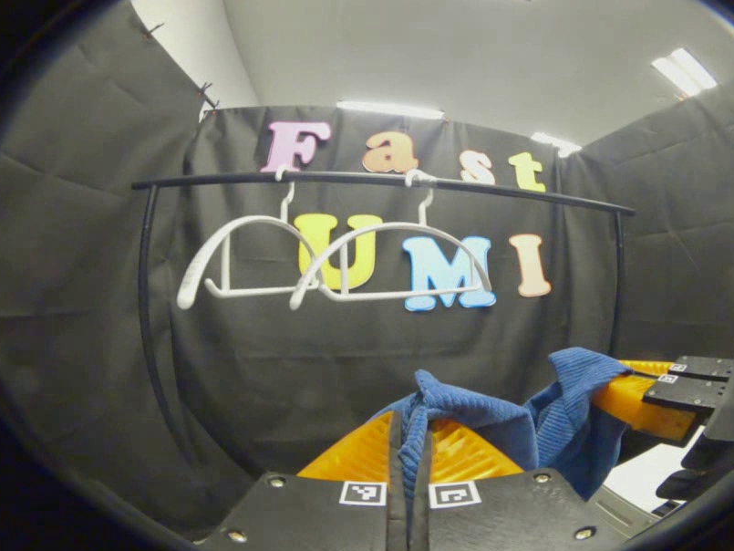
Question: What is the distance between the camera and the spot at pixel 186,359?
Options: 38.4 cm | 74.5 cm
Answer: 74.5 cm

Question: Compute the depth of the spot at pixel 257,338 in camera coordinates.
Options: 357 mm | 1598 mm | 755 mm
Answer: 755 mm

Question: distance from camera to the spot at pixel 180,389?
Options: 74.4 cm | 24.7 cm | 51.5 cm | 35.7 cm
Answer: 74.4 cm

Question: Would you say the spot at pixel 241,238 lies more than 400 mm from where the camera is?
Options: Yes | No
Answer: Yes

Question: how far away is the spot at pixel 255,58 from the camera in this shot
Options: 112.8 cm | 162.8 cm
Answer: 162.8 cm

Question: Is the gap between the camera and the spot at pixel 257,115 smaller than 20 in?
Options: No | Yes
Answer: No

